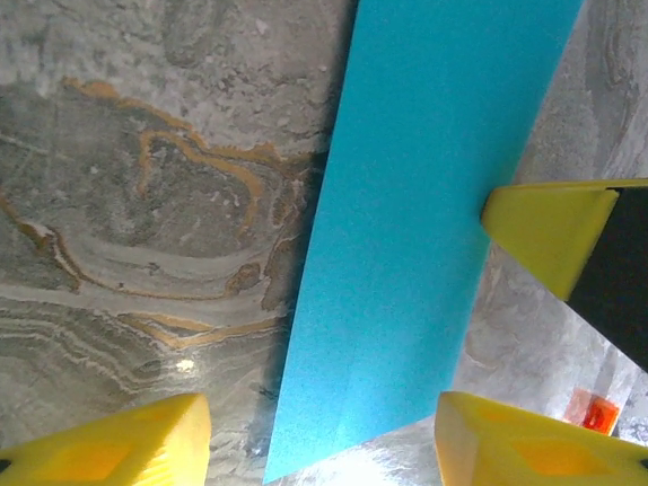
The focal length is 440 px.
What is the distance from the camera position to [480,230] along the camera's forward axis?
165 mm

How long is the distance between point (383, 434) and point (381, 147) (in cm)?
11.3

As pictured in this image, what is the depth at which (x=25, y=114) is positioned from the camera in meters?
0.066

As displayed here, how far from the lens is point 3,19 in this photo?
0.061 meters

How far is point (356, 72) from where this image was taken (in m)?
0.105

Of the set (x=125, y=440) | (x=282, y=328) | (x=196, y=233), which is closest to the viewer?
(x=125, y=440)

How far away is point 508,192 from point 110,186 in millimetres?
125

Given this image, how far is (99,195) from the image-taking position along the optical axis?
0.077m

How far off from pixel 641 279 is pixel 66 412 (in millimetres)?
147

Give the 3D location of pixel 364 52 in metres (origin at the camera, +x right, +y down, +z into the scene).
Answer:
(0.009, -0.045, 0.105)

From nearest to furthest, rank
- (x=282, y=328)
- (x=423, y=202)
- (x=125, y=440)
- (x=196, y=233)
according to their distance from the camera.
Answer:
(x=125, y=440) → (x=196, y=233) → (x=282, y=328) → (x=423, y=202)

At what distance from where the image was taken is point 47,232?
0.239ft

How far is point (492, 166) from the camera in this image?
0.514 ft

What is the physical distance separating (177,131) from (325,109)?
36 millimetres

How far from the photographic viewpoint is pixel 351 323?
0.438 feet

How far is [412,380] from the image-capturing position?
169 mm

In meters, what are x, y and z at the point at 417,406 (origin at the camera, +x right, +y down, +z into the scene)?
(0.038, 0.067, 0.180)

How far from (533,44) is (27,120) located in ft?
0.495

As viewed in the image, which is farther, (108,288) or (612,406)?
(612,406)

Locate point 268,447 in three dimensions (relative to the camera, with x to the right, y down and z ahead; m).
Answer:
(-0.016, 0.060, 0.128)

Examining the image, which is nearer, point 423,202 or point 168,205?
point 168,205

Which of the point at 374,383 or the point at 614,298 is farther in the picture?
the point at 374,383

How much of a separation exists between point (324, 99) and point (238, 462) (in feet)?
0.327
